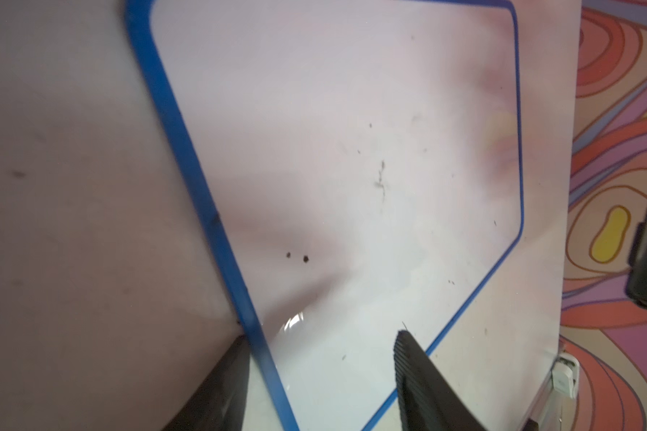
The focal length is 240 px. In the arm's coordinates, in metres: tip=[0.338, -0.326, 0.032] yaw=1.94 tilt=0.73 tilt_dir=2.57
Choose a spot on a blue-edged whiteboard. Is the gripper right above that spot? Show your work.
Blue-edged whiteboard: pixel (342, 112)
Spot straight below the gripper: (289, 330)
Offset right in the image ≈ 0.026 m
Offset up in the image ≈ 0.093 m
Image right, in the arm's axes = (cos(yaw), sin(yaw)) = (cos(1.94), sin(1.94)) = (-0.361, 0.933)
Image up, in the arm's axes = (-sin(yaw), cos(yaw)) = (-0.933, -0.361)
Move = offset right × image right + offset up × image up = 0.026 × (-0.361, 0.933) + 0.093 × (-0.933, -0.361) = (-0.096, -0.009) m
Target = tip + move = (0.338, -0.326) + (-0.096, -0.009) = (0.242, -0.335) m
Distance to move = √((-0.096)² + (-0.009)²) = 0.096 m
Lined up (within 0.02 m)? 0.096 ≥ 0.02, so no
